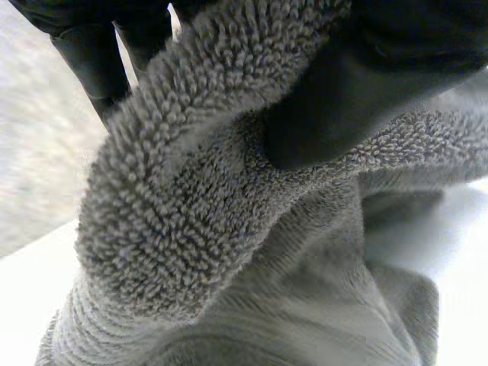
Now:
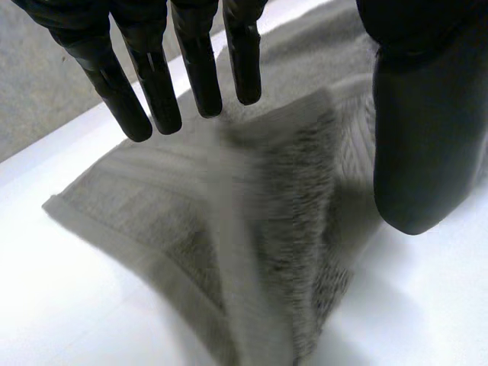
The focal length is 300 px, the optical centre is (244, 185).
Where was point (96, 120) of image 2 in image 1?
[42, 259]
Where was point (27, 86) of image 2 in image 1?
out of view
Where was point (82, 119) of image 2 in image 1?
[33, 250]
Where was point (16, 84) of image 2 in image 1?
out of view
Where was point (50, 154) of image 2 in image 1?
out of view
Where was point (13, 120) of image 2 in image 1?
out of view
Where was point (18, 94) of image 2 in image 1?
out of view
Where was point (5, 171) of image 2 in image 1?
out of view
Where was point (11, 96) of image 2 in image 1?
out of view
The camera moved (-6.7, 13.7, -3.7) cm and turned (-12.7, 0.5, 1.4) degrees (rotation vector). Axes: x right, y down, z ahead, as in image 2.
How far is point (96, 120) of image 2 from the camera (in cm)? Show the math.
Match in image 1: (42, 259)
Lens distortion: small
With the camera's turn undone = (42, 259) rotated by (12.7, -0.5, -1.4) degrees = (45, 196)
Shift in y = 196 - 120 = 76 px
Pixels from centre = 196 - 185 = 11 px
Depth = (focal length * move down - pixels from centre * move ahead) / shift = (300 * 13.7 - 11 * (-3.7)) / 76 = (4110 - (-40.7)) / 76 = 4150.7 / 76 = 54.6 cm
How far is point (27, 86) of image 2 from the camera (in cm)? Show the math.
Match in image 1: out of view, so can't triangulate
Depth by eye ~ 55.4 cm
